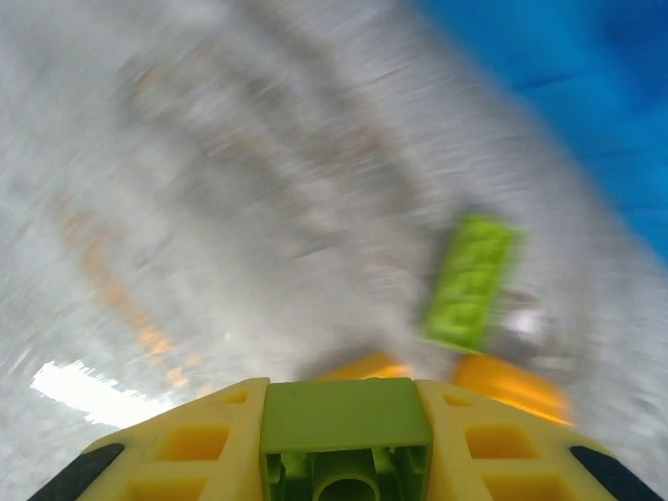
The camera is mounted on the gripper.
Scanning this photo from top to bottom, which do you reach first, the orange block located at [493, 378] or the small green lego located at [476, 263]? The small green lego.
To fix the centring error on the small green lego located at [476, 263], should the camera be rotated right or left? Right.
